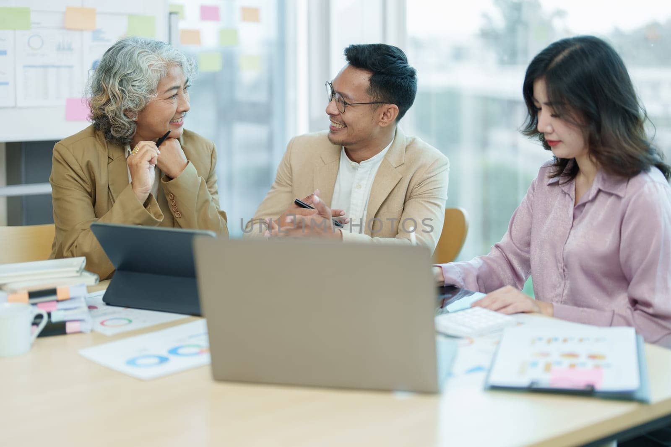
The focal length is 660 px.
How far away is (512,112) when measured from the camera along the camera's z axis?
2.89 m

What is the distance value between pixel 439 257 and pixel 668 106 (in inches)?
38.5

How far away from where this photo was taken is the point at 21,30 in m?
2.71

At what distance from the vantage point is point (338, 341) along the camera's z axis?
0.98m

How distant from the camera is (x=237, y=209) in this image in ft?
12.6

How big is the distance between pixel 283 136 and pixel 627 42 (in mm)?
2033

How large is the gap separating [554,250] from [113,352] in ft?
3.50

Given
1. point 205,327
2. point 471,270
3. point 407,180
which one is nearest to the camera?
point 205,327

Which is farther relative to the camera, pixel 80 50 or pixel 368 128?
pixel 80 50

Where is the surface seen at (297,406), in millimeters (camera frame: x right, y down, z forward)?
(-55, 269, 976)

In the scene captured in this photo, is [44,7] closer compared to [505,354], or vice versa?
[505,354]

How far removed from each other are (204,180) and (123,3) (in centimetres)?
123

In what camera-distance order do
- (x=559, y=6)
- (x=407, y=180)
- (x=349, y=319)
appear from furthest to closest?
(x=559, y=6) → (x=407, y=180) → (x=349, y=319)

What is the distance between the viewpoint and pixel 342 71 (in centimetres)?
224

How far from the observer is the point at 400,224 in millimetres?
2137

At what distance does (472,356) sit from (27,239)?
1478mm

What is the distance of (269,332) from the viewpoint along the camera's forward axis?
3.31 feet

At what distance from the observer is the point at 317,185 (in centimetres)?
226

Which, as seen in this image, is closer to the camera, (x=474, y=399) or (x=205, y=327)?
(x=474, y=399)

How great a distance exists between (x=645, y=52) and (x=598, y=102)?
1066mm

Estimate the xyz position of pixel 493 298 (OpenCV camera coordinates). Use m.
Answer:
(0.33, 0.16, 1.40)

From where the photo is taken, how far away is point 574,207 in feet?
5.34

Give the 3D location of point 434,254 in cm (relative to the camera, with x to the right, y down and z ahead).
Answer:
(33, 10, 221)
